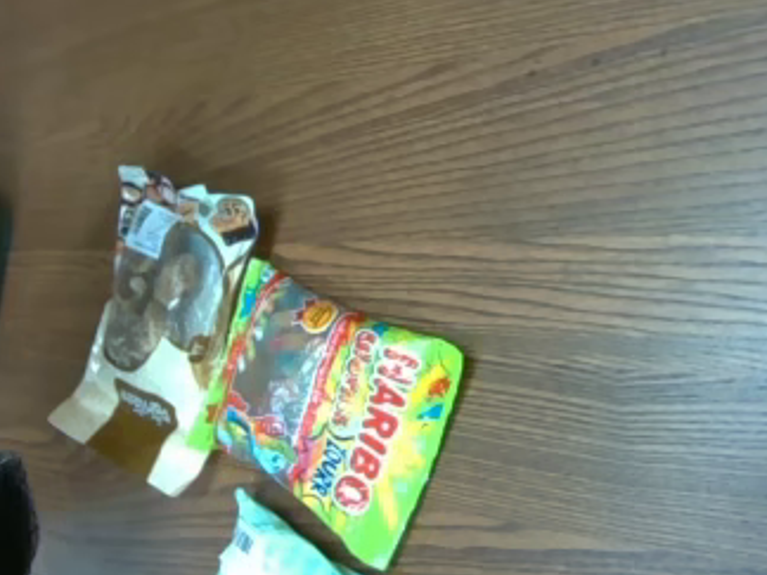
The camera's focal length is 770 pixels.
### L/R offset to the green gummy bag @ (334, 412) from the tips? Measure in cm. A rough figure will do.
Left 4 centimeters.

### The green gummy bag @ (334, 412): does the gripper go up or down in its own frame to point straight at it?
Down.

